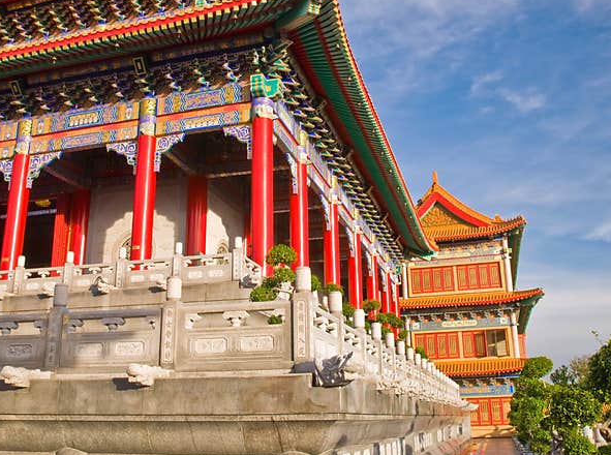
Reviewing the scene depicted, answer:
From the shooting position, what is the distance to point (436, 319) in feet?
124

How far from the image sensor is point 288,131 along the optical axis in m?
16.6

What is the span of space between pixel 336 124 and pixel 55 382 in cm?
1438

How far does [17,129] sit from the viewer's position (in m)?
17.0

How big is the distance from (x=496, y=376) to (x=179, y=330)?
3075cm

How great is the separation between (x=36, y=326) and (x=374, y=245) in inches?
862

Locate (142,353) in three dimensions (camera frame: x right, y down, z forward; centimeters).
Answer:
(-185, 142, 708)

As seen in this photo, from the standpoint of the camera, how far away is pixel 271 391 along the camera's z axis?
20.4ft

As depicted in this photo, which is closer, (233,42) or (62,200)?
(233,42)

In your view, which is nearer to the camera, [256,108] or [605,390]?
[605,390]

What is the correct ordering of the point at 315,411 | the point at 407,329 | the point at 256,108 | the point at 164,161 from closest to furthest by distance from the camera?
1. the point at 315,411
2. the point at 256,108
3. the point at 164,161
4. the point at 407,329

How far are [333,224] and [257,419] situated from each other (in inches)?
585

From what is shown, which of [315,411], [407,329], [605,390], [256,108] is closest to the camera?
[315,411]

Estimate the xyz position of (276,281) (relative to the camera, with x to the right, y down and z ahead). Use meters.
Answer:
(-0.46, 0.87, 10.03)

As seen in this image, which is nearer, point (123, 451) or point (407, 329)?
point (123, 451)

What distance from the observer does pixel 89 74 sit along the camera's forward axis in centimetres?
1627

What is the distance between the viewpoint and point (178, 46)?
50.5ft

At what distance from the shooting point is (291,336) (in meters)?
6.76

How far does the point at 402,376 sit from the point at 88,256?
443 inches

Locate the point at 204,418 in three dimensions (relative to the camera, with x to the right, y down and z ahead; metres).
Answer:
(-1.03, 1.93, 6.33)

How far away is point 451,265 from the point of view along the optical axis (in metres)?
39.3

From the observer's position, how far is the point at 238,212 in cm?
2137

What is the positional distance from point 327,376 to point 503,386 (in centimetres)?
3120
